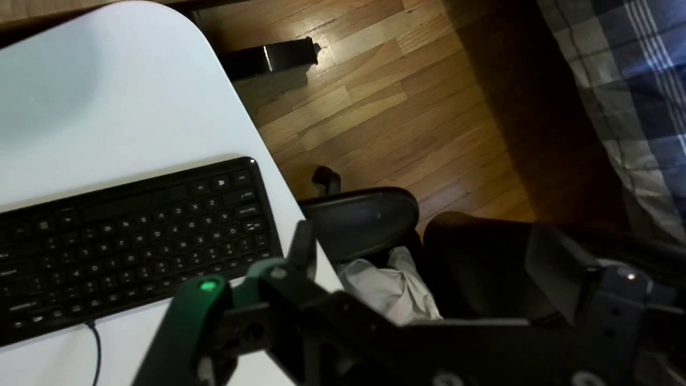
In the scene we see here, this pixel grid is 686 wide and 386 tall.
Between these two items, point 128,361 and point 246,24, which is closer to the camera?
point 128,361

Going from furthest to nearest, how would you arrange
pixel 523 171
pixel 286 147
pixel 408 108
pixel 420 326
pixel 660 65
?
pixel 523 171 > pixel 408 108 > pixel 286 147 > pixel 660 65 > pixel 420 326

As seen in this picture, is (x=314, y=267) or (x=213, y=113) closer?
(x=314, y=267)

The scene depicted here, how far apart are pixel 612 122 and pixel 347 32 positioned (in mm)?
784

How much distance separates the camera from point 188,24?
1.494 feet

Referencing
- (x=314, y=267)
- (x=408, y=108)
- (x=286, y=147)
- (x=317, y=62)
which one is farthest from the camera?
(x=408, y=108)

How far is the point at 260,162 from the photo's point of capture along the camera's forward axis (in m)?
0.482

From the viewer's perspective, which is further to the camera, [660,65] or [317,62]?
[317,62]

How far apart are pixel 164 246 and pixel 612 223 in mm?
1634

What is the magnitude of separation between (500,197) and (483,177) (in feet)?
0.336

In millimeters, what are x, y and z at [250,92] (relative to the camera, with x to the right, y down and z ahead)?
(-289, -307, 1186)

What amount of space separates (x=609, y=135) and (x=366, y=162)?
67.7 cm

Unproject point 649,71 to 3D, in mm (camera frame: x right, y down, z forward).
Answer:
(673, -273, 872)

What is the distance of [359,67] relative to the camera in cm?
125.3

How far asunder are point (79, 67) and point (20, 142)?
104 millimetres

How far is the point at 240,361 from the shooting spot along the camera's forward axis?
19.48 inches

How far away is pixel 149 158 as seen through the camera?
45.7 cm

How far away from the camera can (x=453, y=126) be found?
1.345m

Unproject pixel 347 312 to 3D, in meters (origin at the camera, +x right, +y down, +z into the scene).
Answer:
(0.000, 0.027, 0.091)

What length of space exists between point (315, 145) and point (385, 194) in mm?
688

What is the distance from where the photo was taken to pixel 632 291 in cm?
10.7

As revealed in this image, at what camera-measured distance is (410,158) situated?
4.334 feet

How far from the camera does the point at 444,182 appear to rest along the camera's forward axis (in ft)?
4.455
